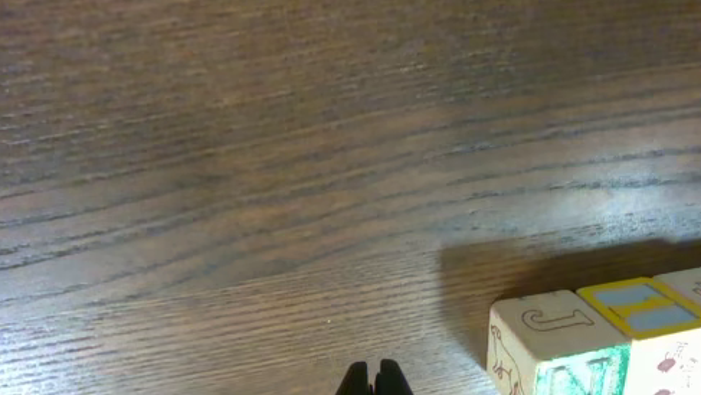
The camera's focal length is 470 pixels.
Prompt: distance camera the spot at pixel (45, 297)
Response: About 12.6 centimeters.

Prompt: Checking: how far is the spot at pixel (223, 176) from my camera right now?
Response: About 12.3 centimeters.

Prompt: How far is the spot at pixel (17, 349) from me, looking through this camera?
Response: About 12.9 centimeters.

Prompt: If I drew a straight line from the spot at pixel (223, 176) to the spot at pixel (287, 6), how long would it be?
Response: About 4.5 centimeters.

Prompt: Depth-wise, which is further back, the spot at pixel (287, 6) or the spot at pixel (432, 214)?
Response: The spot at pixel (432, 214).

